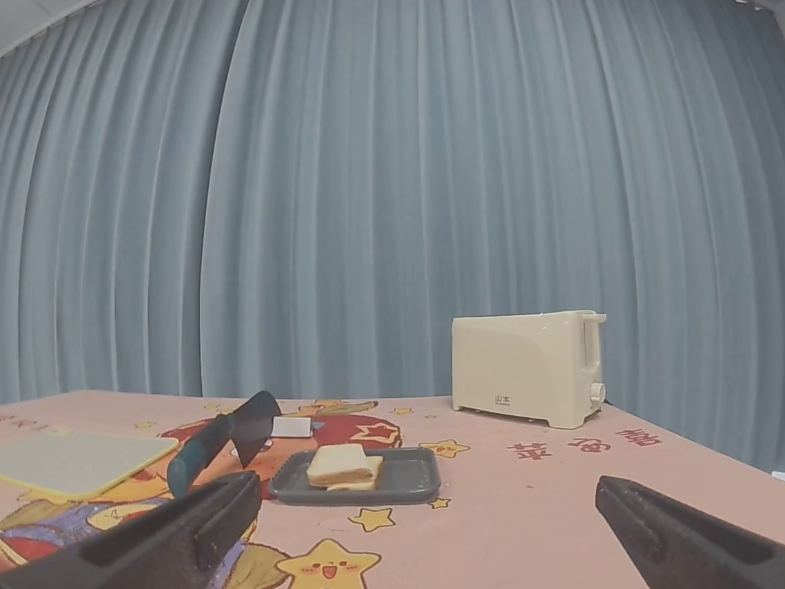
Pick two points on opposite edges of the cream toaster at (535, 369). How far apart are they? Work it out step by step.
Physical size ≈ 23.4 cm
Edges: (452, 369), (601, 369)
Size in the image = 601 − 452 = 149 px
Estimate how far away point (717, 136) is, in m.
1.195
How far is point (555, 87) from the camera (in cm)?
120.9
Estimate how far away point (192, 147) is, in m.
1.181
